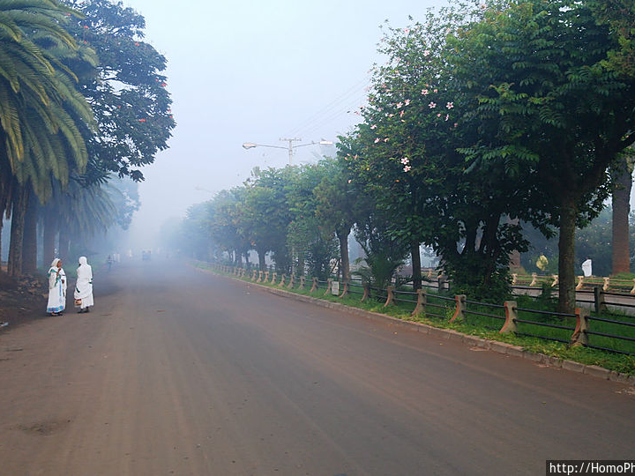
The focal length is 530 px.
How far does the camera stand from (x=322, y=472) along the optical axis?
14.8ft

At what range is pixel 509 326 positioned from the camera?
11505 mm

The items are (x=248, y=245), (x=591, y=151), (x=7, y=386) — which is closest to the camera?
(x=7, y=386)

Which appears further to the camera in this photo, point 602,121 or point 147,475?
point 602,121

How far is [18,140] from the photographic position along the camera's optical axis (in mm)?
16725

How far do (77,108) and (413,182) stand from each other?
12534 millimetres

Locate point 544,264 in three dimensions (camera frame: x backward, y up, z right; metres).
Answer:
(-37.96, -1.89, 16.47)

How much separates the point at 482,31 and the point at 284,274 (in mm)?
24863

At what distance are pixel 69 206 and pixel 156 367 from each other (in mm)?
29938

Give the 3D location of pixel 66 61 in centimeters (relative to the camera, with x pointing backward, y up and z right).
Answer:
(-2395, 774, -1096)

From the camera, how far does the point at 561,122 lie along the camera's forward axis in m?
10.9

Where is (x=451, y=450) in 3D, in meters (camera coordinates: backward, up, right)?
(-4.96, -2.00, 1.26)

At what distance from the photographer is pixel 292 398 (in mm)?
6891

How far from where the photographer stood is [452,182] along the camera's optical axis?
15914 millimetres

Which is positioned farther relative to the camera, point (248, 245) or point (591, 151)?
point (248, 245)

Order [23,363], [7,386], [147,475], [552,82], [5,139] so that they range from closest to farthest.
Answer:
[147,475] < [7,386] < [23,363] < [552,82] < [5,139]

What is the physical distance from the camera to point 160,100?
1178 inches

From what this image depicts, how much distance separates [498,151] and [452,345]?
4.39 meters

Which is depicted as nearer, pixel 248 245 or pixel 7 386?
pixel 7 386

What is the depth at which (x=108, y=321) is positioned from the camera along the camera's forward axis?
15.8 metres

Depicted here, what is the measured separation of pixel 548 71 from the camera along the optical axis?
1133cm

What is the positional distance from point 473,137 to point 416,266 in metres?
7.53

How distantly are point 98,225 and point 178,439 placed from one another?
50.8m
